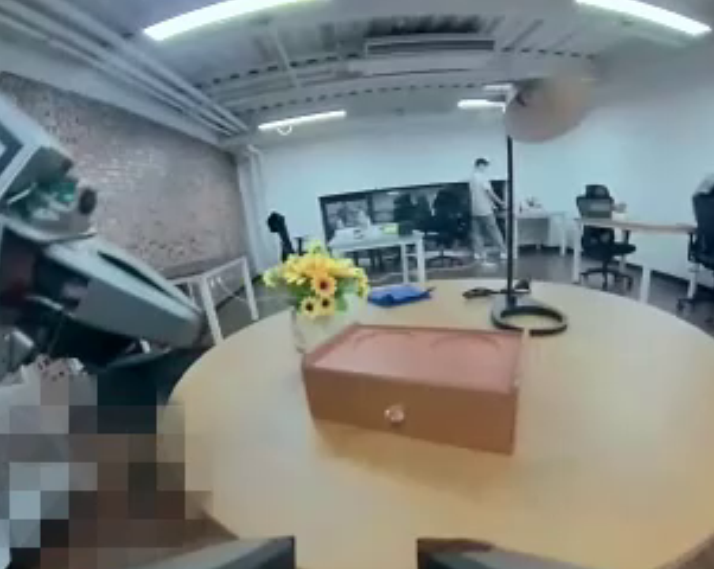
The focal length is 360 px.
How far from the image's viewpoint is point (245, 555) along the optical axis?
0.254ft

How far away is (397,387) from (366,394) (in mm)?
37

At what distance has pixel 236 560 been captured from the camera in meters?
0.074

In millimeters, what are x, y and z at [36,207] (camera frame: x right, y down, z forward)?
(-177, -52, 165)

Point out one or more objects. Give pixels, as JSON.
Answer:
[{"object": "box", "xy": [413, 380]}]

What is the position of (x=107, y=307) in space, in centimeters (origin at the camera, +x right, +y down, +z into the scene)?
(-13.1, 0.7, 16.8)

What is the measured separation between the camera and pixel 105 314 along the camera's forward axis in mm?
169

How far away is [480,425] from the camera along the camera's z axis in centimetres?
29.4

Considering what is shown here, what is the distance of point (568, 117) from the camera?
0.537m

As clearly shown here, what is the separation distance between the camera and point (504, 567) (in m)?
0.070

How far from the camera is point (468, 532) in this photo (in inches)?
8.11

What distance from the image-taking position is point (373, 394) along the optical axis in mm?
343

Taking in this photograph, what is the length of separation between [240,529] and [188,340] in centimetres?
16.4

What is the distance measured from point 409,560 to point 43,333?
0.897ft
